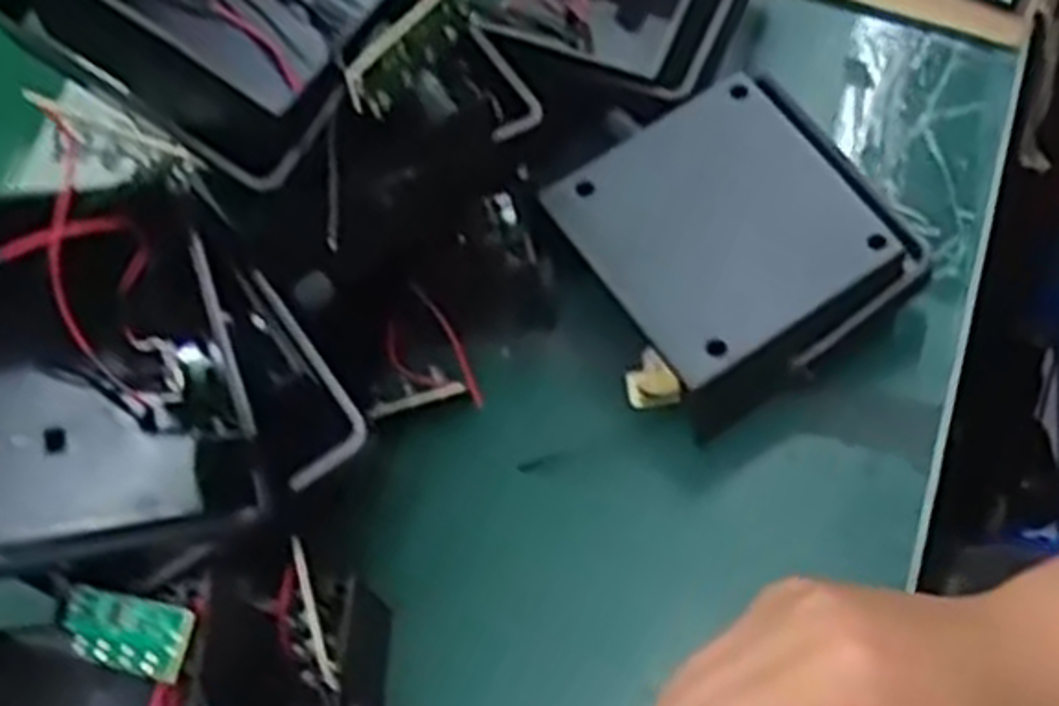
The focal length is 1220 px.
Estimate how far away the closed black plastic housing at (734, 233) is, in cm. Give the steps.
Edge pixels: (660, 115), (827, 354)
Actual size ~ 9.2 cm
Size in pixels = sqrt((827 - 660)**2 + (354 - 115)**2) = 292 px
Depth = focal length * actual size / size in pixels = 1220 * 9.2 / 292 = 38.4 cm
